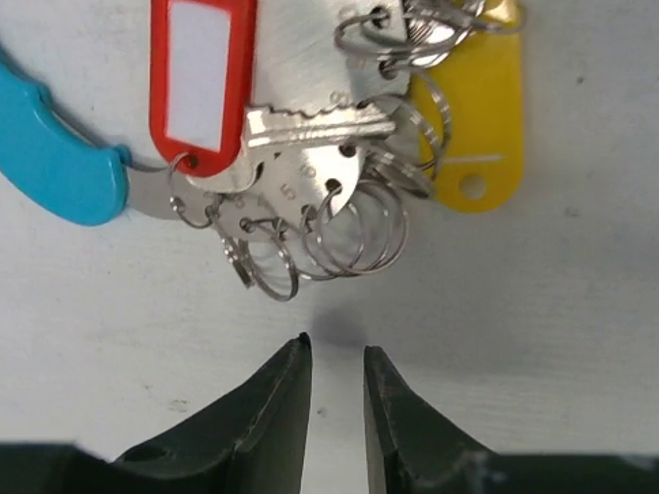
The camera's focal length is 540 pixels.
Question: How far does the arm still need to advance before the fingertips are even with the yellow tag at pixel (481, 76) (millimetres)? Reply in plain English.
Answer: The yellow tag at pixel (481, 76) lies ahead of the gripper tips, along the gripper axis, by 22 millimetres.

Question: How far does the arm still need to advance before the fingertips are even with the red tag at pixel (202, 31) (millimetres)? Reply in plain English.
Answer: The red tag at pixel (202, 31) lies ahead of the gripper tips, along the gripper axis, by 32 millimetres.

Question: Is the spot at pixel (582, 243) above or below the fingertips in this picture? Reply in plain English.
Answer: The spot at pixel (582, 243) appears above the fingertips in the picture.

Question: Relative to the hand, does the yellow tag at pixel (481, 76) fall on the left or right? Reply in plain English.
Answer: Aligning the TCP with the yellow tag at pixel (481, 76) requires a shift to the right.

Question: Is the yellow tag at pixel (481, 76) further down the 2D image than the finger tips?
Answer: No.

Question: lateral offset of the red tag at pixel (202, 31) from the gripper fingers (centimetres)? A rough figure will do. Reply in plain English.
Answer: The horizontal offset in the image from the tool tip to the red tag at pixel (202, 31) is 3 centimetres left.

